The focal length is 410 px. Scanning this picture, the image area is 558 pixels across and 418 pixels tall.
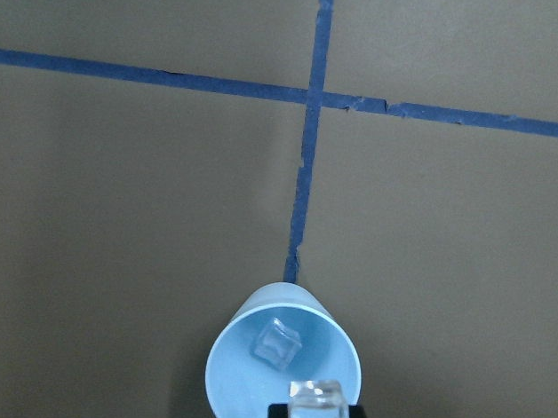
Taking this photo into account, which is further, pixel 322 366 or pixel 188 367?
pixel 188 367

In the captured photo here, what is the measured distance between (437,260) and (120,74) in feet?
0.816

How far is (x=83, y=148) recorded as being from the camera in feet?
0.908

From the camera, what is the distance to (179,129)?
0.276m

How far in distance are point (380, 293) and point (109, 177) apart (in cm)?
20.1

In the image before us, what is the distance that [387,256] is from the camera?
0.282m

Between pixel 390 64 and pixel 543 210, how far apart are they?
14.5 centimetres

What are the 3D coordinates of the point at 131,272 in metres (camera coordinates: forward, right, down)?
(0.283, -0.102, 0.043)

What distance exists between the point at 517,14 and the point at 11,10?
335 mm

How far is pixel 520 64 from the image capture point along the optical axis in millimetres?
273

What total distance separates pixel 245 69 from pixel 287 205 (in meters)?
0.095

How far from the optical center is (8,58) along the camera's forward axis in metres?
0.272

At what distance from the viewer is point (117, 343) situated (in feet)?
0.941

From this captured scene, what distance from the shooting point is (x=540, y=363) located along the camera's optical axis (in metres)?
0.288

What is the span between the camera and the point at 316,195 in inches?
11.00

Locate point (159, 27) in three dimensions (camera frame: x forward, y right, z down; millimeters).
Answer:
(271, -79, -120)

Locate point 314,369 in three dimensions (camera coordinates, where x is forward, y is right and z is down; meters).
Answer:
(0.258, 0.023, 0.101)

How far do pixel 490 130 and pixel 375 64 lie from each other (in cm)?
8.9

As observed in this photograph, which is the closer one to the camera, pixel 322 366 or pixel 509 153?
pixel 322 366

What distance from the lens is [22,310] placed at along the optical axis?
0.285 m
